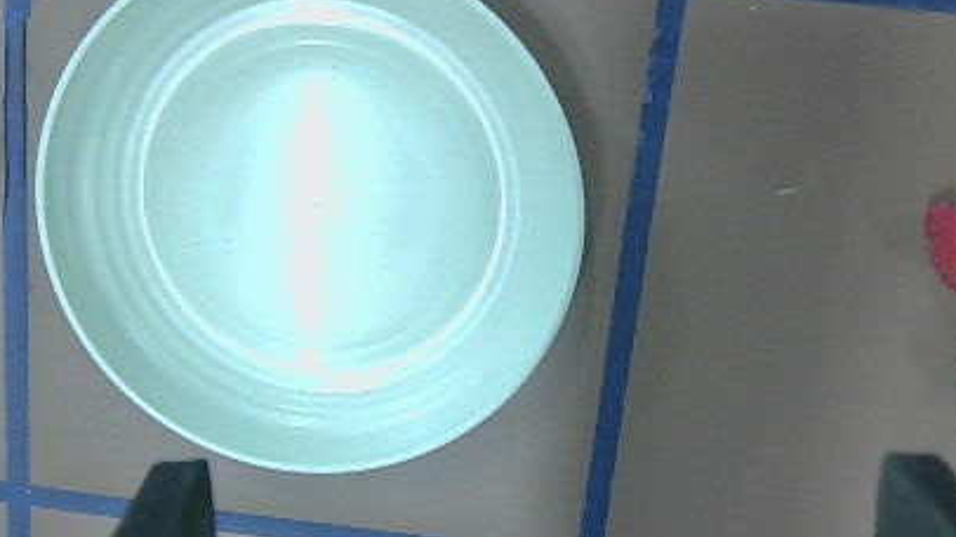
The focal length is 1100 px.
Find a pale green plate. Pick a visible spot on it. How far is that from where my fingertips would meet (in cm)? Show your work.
Where the fingertips would meet: at (543, 480), depth ≈ 15.9 cm
Pale green plate: at (311, 203), depth ≈ 40.9 cm
Forward = object depth − fingertip depth = 40.9 − 15.9 = 25.0 cm
Right of the fingertips ≈ -6.8 cm
Down from the fingertips ≈ -4.2 cm
Total distance = √(forward² + right² + down²) = √(25.0² + (-6.8)² + (-4.2)²) = 26.2 cm
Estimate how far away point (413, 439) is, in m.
0.415
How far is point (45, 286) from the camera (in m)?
0.434
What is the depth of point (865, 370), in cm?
41.5
